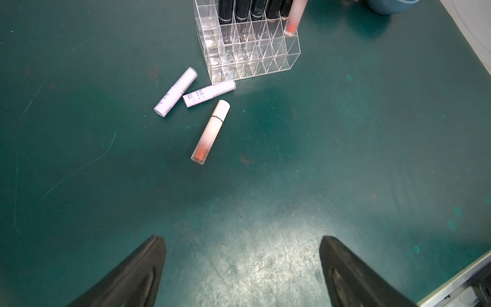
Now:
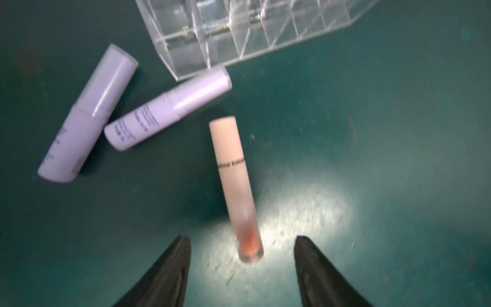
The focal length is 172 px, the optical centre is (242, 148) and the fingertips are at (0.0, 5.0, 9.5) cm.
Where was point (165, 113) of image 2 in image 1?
[207, 93]
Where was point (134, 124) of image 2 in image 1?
[195, 95]
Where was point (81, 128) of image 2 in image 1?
[174, 94]
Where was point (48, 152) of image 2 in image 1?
[159, 102]
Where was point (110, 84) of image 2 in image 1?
[188, 80]
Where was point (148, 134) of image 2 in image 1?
[200, 101]
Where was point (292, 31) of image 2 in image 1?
[263, 69]
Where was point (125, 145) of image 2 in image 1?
[190, 104]
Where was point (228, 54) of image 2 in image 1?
[234, 76]
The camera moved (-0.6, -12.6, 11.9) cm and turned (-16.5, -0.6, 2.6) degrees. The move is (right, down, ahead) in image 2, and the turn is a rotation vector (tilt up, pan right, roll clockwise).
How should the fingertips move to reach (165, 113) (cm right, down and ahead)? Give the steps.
In image 1: (207, 93)
Lens distortion: small
Without the rotation = (207, 93) rotated by (16.5, 0.6, -2.6) degrees = (200, 33)
Shift in y = 33 − 113 = -80 px
Pixels from centre = 33 − 148 = -115 px
Depth = (focal length × move down − pixels from centre × move ahead) / shift = (172 × (-12.6) − (-115) × 11.9) / (-80) = (-2167.2 − (-1368.5)) / (-80) = -798.7 / (-80) = 10.0 cm
Right of the camera = (x − centre x) × depth / focal length = (165 − 242) × 10.0 / 172 = -4.5 cm
Down from the camera = (y − centre y) × depth / focal length = (113 − 148) × 10.0 / 172 = -2.0 cm
Offset = (right, down, depth) − fingertips = (-4.5, -2.0, 10.0) − (0.0, 5.0, 9.5) = (-4.5, -7.0, 0.5) cm
Between the fingers? no
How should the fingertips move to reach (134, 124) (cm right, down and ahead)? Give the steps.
In image 1: (195, 95)
Lens distortion: small
Without the rotation = (195, 95) rotated by (16.5, 0.6, -2.6) degrees = (186, 37)
Shift in y = 37 − 124 = -87 px
Pixels from centre = 37 − 148 = -111 px
Depth = (focal length × move down − pixels from centre × move ahead) / shift = (172 × (-12.6) − (-111) × 11.9) / (-87) = (-2167.2 − (-1320.9)) / (-87) = -846.3 / (-87) = 9.7 cm
Right of the camera ≈ -6.1 cm
Down from the camera ≈ -1.2 cm
Offset = (right, down, depth) − fingertips = (-6.1, -1.2, 9.7) − (0.0, 5.0, 9.5) = (-6.1, -6.2, 0.2) cm
Between the fingers? no
